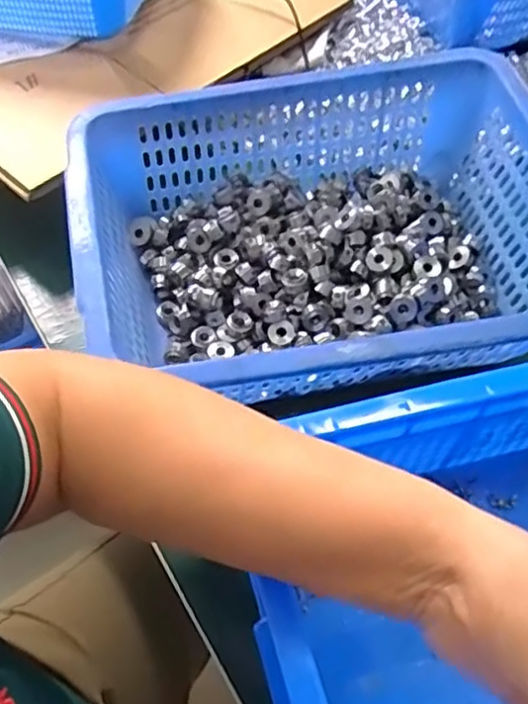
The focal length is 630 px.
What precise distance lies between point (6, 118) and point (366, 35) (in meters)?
0.376

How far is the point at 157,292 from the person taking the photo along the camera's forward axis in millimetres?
531

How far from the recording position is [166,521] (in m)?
0.293

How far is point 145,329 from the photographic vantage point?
483 mm

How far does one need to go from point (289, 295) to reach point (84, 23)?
1.074 feet

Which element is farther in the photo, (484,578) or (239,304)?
(239,304)

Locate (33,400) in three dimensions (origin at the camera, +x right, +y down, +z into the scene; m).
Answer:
(-0.113, 0.025, 0.297)

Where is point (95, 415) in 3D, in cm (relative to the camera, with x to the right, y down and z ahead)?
(-8.3, 3.2, 29.9)

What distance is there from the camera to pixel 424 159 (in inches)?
23.01

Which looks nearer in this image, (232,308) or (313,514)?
(313,514)

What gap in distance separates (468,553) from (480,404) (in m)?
0.161

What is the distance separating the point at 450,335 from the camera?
0.393 meters

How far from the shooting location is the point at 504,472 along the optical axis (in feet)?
1.534

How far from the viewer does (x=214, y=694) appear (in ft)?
3.285

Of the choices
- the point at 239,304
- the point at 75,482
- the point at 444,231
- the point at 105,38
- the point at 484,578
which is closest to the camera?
the point at 484,578

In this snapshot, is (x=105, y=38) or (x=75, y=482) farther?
(x=105, y=38)

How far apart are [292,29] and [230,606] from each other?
540 millimetres

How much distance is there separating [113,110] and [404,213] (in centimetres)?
25.0

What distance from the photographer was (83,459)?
29.8 centimetres

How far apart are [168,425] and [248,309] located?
0.706ft

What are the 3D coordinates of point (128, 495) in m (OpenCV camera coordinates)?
(-0.067, 0.072, 0.299)

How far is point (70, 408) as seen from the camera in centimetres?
29.9

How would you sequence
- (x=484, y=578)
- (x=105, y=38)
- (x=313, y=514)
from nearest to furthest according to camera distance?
(x=484, y=578), (x=313, y=514), (x=105, y=38)
